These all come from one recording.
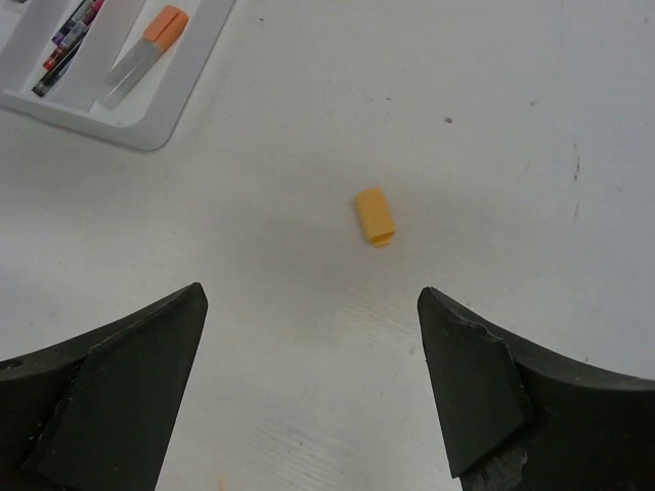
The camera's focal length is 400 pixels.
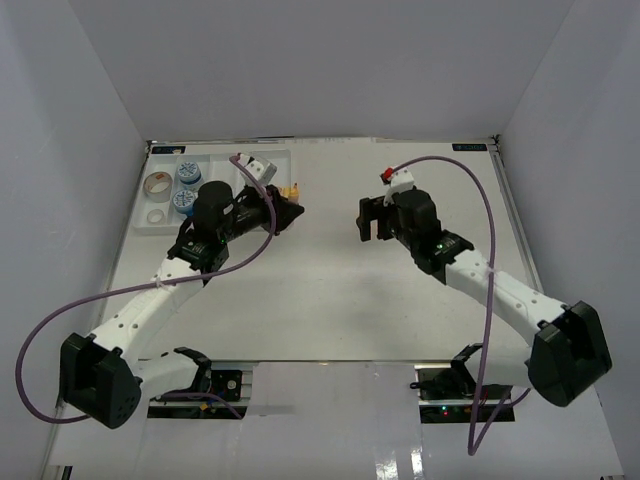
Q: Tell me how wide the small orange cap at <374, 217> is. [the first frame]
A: 0.026 m.
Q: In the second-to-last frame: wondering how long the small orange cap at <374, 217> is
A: 0.047 m.
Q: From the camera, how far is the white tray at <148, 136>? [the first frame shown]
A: 0.343 m.
